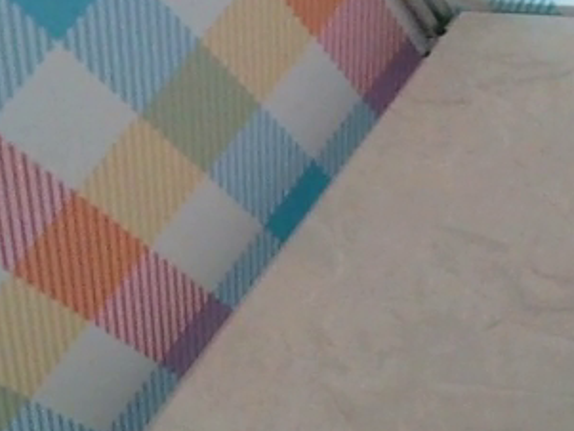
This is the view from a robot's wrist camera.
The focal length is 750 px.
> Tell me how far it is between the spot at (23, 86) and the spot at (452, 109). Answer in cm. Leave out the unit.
36.1
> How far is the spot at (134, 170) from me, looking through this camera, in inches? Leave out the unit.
27.4
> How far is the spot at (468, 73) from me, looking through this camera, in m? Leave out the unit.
0.697
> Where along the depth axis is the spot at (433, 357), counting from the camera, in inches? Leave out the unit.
20.6
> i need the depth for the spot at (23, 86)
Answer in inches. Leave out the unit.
24.8
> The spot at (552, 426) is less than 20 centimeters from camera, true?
No.
